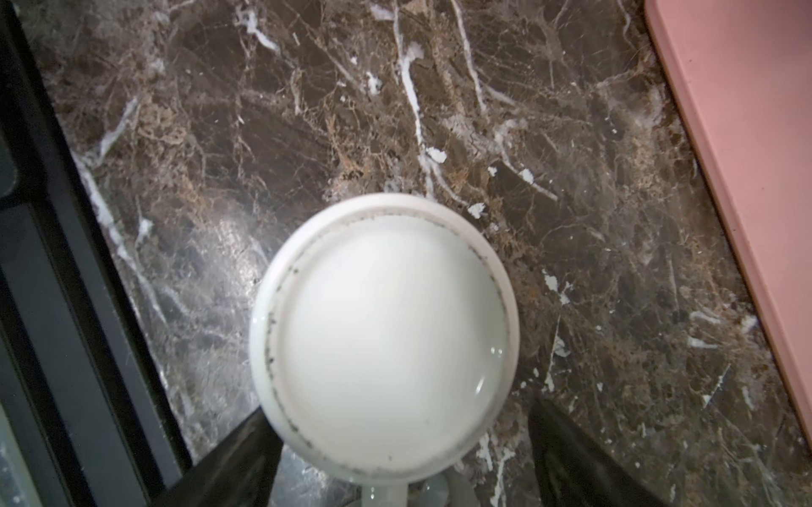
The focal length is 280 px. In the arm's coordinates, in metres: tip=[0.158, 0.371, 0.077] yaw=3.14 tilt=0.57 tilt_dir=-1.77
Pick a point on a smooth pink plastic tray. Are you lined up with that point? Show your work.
Smooth pink plastic tray: at (734, 48)
Spot straight below the gripper: (388, 357)
Gap right in the image: about 0.245 m
Gap up in the image: about 0.191 m
Image right, in the arm's axes = (cos(yaw), sin(yaw)) = (cos(3.14), sin(3.14)) = (-1.000, 0.002)
Image up, in the arm's axes = (-sin(yaw), cos(yaw)) = (-0.002, -1.000)
Move = gap right * image right + gap up * image up = 0.245 * (-1.000, 0.002) + 0.191 * (-0.002, -1.000) = (-0.245, -0.191) m
New position = tip + move = (0.158, 0.371) + (-0.245, -0.191) = (-0.087, 0.180) m
Length of the move = sqrt((-0.245)^2 + (-0.191)^2) = 0.311 m
Lined up (within 0.02 m)? 0.311 >= 0.02, so no
